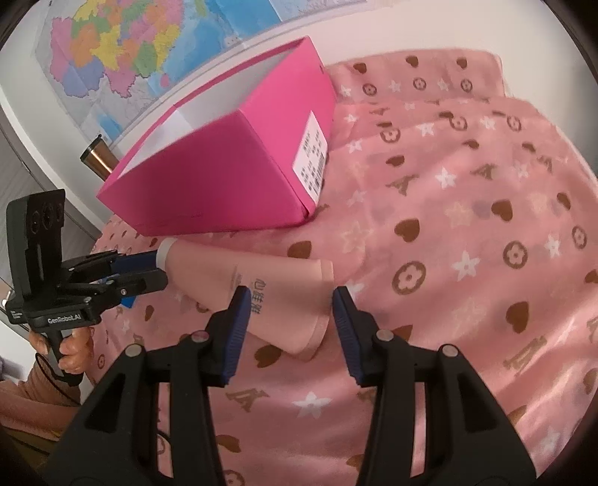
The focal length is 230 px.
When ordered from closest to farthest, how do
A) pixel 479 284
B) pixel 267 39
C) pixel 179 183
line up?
pixel 479 284
pixel 179 183
pixel 267 39

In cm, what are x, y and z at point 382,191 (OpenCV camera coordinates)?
(7.0, -3.3, 16.3)

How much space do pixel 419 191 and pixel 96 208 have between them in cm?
155.0

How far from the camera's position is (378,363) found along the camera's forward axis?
6.6cm

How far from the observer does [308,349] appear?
116 millimetres

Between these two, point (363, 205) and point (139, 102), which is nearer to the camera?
point (363, 205)

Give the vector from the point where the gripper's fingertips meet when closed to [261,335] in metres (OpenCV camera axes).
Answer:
(-0.018, 0.025, 0.000)

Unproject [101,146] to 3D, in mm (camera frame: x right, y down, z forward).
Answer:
(-480, -224, 405)

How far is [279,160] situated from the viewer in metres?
0.137

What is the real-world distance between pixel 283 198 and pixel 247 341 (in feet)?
0.333

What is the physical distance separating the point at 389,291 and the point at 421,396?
2.52 inches

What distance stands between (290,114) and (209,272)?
0.127 m

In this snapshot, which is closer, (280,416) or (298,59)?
(280,416)

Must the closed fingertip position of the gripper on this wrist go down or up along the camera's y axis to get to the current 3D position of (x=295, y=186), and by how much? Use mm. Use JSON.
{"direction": "up", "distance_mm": 70}

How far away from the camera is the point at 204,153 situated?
13.6 cm

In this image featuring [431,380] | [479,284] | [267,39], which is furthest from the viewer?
[267,39]

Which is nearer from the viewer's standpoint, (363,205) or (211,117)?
(363,205)

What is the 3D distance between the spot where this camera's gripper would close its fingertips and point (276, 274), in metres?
0.016

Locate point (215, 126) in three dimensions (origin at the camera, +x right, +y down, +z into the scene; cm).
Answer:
(-4.3, -6.1, 11.6)

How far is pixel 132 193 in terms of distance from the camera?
0.671 feet

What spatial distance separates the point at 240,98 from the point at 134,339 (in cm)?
37.8

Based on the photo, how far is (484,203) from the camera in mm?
119

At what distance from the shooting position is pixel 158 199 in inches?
7.94

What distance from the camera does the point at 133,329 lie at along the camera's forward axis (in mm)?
197

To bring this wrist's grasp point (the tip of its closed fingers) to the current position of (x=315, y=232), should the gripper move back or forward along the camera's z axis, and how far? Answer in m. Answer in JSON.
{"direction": "forward", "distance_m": 0.039}

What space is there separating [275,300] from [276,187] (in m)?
0.073

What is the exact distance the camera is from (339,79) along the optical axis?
0.901 ft
